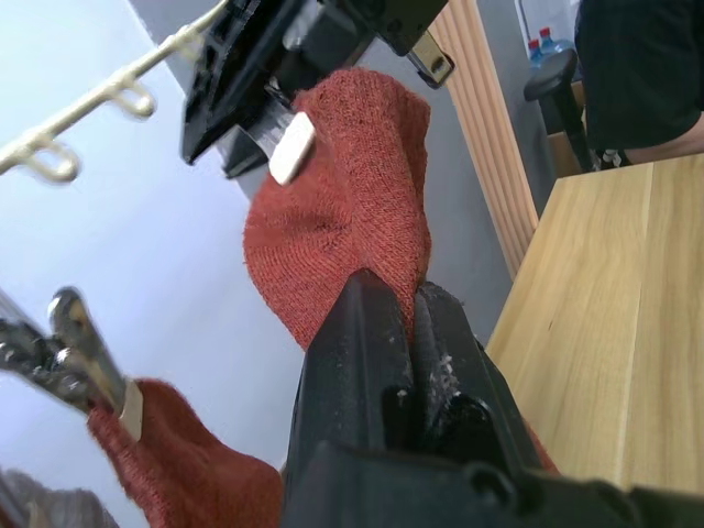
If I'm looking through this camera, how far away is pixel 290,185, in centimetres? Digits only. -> 12.2
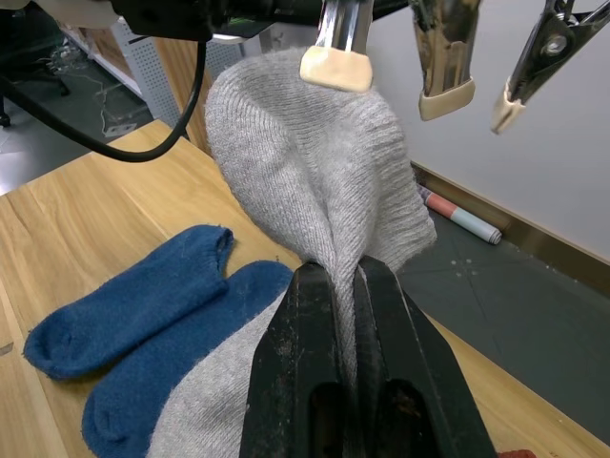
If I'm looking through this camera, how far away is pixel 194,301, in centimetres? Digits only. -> 29.4
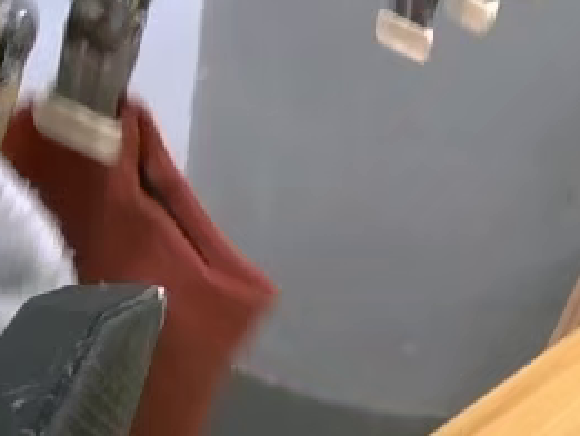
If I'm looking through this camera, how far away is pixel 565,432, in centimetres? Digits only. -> 38.7
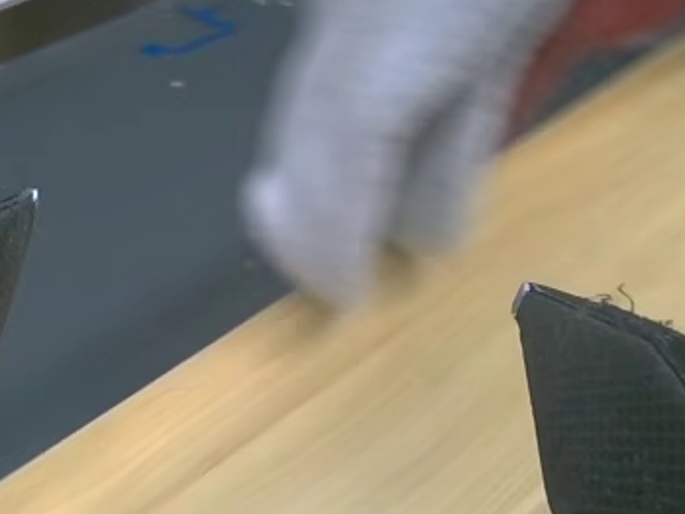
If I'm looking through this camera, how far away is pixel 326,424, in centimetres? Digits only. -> 24.4
